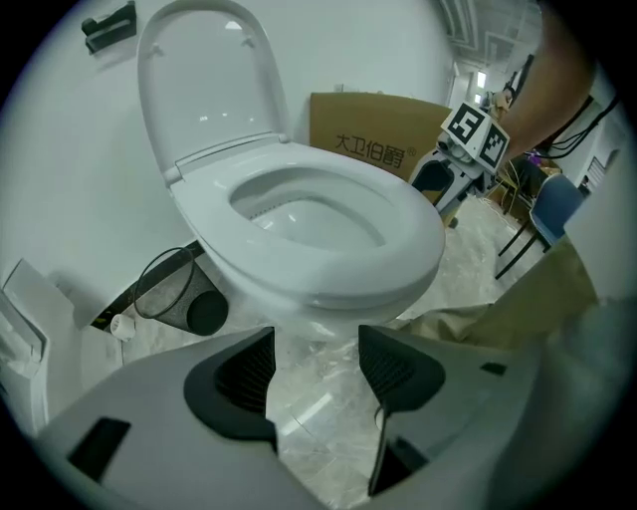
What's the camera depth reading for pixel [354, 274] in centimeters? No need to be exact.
12 cm
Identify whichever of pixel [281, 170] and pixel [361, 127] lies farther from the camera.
Pixel [361, 127]
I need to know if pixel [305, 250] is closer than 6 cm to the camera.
No
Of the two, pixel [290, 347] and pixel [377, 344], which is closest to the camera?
Pixel [377, 344]
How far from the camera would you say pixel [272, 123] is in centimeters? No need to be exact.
38 cm
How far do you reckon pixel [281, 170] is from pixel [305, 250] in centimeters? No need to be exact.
30 cm
